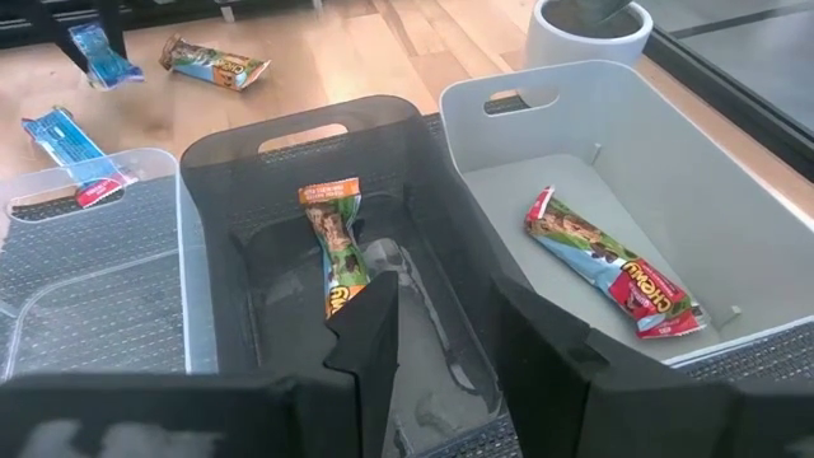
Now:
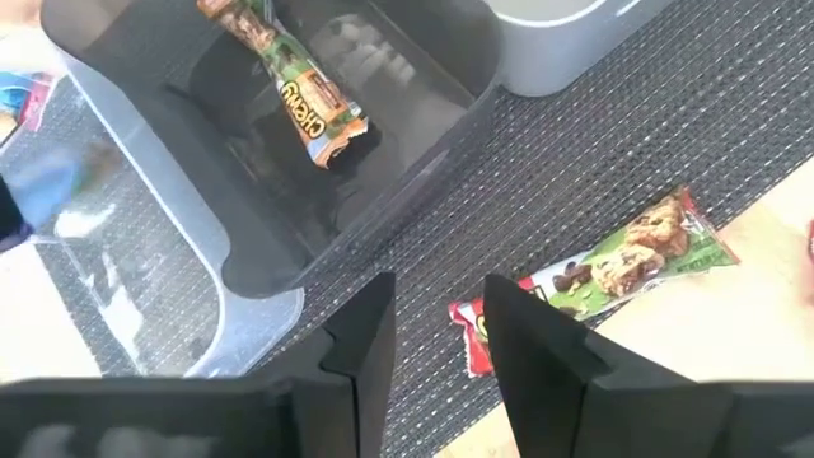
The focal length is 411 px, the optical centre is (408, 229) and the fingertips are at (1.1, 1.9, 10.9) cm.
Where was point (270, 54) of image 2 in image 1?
[338, 256]
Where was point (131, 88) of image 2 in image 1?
[207, 219]
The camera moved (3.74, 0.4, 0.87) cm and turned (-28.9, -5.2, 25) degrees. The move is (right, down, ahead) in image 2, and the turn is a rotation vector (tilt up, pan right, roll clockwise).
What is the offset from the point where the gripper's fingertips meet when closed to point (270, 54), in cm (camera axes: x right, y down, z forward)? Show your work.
Same point in image 1: (338, 256)
Lens distortion: small
With the camera's turn undone = (338, 256) rotated by (28.9, 5.2, -25) degrees = (343, 67)
Parallax in x = 343 - 270 = 73 px
Pixels from centre = 343 - 408 = -65 px
Depth = (focal length × move right - pixels from centre × move ahead) / parallax = (411 × 3.74 - (-65) × 0.87) / 73 = (1537.14 - (-56.55)) / 73 = 1593.69 / 73 = 21.8 cm
Right of the camera = (x - centre x) × depth / focal length = (270 - 408) × 21.8 / 411 = -7.3 cm
Down from the camera = (y - centre y) × depth / focal length = (54 - 229) × 21.8 / 411 = -9.3 cm
Offset = (right, down, depth) - fingertips = (-7.3, -9.3, 21.8) - (1.1, 1.9, 10.9) = (-8.4, -11.2, 10.9) cm
Between the fingers? no
